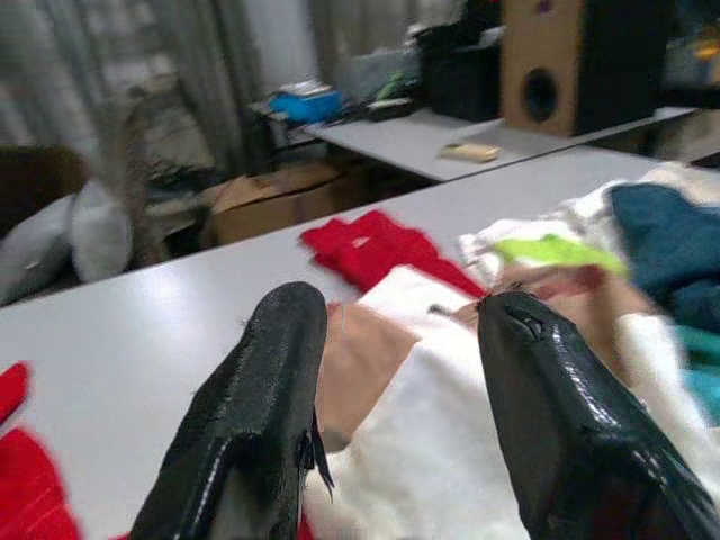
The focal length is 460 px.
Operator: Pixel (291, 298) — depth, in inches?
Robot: Around 3.6 in.
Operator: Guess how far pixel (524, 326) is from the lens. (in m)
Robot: 0.080 m, roughly.
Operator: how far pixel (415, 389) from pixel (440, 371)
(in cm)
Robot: It's about 1.6 cm.
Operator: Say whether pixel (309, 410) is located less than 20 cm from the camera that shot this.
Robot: Yes.
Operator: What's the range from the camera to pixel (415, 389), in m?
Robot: About 0.237 m from the camera.
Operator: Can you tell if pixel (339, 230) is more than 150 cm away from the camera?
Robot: No.
